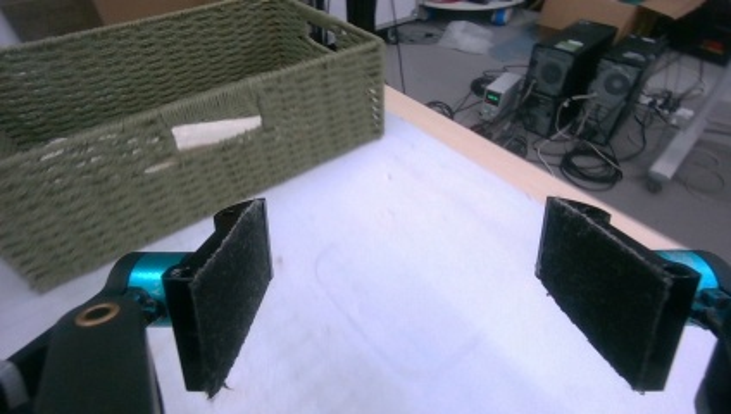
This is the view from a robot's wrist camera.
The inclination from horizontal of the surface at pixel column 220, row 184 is 85°.
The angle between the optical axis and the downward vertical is 46°.
